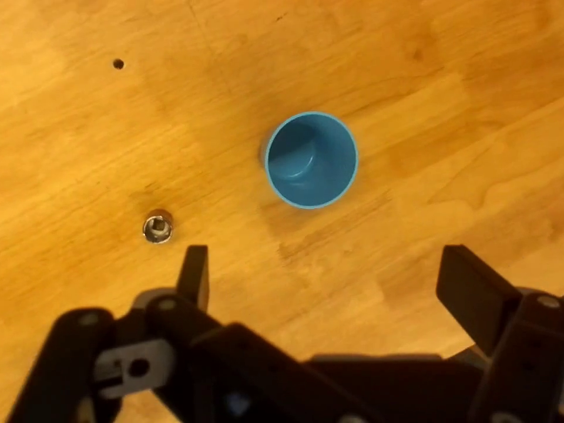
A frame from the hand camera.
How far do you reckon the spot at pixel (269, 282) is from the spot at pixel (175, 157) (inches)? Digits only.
6.1

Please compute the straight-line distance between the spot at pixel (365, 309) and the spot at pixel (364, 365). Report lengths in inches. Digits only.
15.2

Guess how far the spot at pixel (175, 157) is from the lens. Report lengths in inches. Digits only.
15.5

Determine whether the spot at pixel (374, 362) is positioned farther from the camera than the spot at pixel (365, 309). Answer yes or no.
No

